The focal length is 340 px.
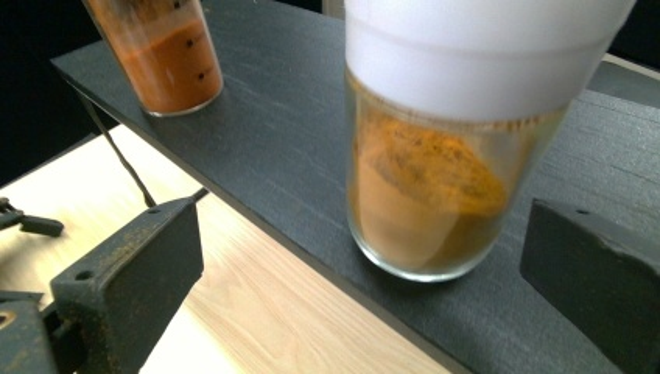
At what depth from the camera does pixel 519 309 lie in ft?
0.40

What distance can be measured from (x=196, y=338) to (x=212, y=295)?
1.70 inches

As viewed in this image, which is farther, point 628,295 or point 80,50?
point 80,50

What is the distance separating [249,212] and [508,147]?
0.12m

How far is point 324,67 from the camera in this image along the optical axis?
246mm

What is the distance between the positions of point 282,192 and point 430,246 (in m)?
0.08

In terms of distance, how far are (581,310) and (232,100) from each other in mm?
208

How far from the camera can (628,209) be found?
15.6 centimetres

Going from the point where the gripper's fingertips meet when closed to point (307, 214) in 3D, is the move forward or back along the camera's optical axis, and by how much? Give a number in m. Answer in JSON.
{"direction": "forward", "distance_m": 0.045}

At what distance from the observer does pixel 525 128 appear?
0.287 feet

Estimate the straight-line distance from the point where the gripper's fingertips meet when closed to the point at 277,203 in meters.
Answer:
0.06

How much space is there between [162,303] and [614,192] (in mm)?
197

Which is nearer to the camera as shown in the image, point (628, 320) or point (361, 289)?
point (628, 320)

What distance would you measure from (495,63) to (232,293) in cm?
33.0

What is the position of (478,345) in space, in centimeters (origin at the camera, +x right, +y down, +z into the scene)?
(5.2, 5.5, 11.7)

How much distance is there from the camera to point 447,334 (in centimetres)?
11.9

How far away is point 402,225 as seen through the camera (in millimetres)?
113

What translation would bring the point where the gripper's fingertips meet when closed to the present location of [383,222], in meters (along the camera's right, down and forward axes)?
(0.010, 0.006, 0.005)

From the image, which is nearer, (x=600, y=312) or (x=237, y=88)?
(x=600, y=312)

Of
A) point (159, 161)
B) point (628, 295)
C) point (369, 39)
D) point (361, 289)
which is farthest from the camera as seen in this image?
point (159, 161)

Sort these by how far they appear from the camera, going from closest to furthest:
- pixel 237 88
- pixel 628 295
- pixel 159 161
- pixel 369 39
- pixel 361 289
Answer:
pixel 628 295 → pixel 369 39 → pixel 361 289 → pixel 237 88 → pixel 159 161

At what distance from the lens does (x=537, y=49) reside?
72mm

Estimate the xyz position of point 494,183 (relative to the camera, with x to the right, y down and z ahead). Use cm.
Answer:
(4.8, -0.1, 9.9)

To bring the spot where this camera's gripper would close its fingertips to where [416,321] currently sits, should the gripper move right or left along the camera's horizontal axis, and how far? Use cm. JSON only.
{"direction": "right", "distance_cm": 2.3}

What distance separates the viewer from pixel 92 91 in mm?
241

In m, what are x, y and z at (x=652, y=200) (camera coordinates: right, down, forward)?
(0.153, 0.006, 0.159)

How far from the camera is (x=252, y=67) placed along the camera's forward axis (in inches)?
9.86
